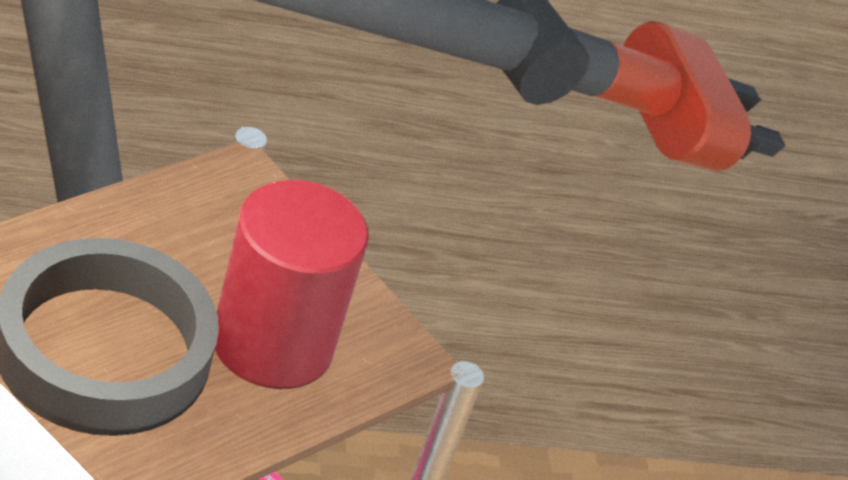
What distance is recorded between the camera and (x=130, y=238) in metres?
0.904

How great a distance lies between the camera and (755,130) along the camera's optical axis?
151.4 centimetres

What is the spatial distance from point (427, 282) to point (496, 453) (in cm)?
107.4

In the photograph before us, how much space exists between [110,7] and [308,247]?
89.23 inches

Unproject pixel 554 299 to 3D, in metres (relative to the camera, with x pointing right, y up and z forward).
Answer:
(0.190, -0.087, 2.773)

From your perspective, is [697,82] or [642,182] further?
[642,182]

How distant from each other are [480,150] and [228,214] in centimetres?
205.3

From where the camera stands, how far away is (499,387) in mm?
2622

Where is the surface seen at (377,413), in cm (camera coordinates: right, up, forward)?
(-2.1, -7.9, 86.2)

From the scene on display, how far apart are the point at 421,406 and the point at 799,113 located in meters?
1.032

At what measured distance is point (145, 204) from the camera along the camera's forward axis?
3.025ft

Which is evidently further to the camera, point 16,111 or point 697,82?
point 16,111

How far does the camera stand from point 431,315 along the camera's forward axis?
8.825 feet

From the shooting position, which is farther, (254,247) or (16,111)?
(16,111)

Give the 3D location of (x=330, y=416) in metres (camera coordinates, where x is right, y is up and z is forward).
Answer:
(-0.042, -0.079, 0.855)

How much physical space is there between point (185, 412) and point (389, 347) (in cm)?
10.8

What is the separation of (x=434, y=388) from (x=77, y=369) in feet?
0.537

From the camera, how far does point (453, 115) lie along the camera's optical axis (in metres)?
3.017

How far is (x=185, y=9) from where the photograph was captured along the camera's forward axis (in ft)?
9.994

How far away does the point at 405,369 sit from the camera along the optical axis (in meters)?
0.886

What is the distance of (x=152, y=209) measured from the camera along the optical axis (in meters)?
0.921

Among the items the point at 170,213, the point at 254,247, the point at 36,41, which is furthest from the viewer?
the point at 36,41

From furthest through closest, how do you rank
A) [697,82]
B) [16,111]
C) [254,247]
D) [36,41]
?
[16,111] → [697,82] → [36,41] → [254,247]
